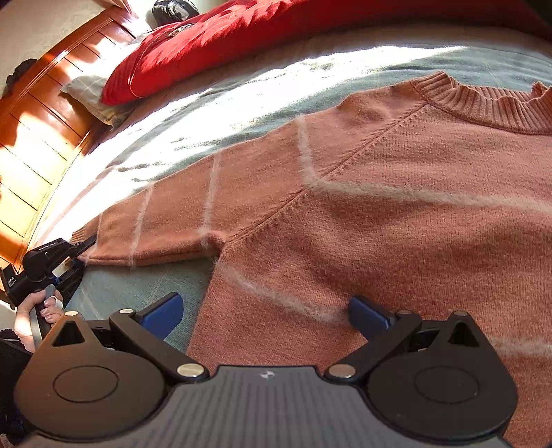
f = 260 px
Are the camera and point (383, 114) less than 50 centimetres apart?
yes
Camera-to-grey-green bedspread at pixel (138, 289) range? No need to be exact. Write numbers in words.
twenty-four centimetres
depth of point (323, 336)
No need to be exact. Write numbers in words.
fourteen centimetres
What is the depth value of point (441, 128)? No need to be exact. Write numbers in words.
seventeen centimetres
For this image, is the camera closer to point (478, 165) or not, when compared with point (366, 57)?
yes
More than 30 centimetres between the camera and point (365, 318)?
no
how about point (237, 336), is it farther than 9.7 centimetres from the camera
yes
